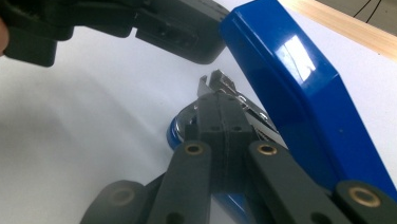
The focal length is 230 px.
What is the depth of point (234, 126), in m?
0.067
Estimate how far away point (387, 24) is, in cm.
108.3
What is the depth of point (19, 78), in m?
0.168
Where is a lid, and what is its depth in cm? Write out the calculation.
Location: (298, 87)
Edge pixels: (279, 130), (347, 90)
Size in the image = √((347 - 279)² + (130 - 90)²) = 79 px
Actual size ≈ 2.9 cm
Distance = focal length · actual size / size in the image = 230 · 2.9 / 79 = 8.4 cm
